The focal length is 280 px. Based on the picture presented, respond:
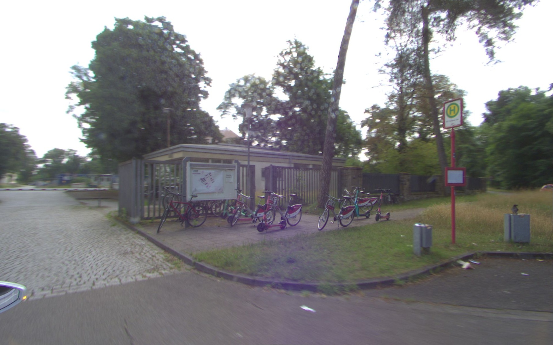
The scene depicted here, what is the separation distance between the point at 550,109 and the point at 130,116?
156ft

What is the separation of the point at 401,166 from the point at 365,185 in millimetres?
11025

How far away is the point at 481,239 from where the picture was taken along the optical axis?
7.15 m

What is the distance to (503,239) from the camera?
6.78 metres

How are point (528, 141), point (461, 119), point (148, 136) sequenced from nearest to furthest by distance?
point (461, 119), point (148, 136), point (528, 141)

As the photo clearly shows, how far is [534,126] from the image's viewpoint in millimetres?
42624

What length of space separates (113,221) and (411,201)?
61.6 feet

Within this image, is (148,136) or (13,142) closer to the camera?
(148,136)

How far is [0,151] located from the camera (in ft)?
249

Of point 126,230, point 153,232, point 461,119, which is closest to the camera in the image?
point 461,119

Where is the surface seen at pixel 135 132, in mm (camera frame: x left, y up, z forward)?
(13598, 4215, 27214)

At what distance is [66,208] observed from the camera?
15389 millimetres

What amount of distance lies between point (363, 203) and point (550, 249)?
7.85 meters

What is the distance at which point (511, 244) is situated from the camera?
6.45m

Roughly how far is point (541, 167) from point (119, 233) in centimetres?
5406

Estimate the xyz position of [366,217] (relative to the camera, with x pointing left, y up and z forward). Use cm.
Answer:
(-373, -159, 1179)

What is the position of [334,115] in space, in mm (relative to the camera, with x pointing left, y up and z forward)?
(-2611, 2724, 12799)

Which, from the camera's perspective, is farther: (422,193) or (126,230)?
(422,193)

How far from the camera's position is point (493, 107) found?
57.8 metres

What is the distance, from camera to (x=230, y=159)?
21633mm

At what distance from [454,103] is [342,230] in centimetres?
436

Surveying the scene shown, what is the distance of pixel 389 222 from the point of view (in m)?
10.3

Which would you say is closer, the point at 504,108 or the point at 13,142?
the point at 504,108
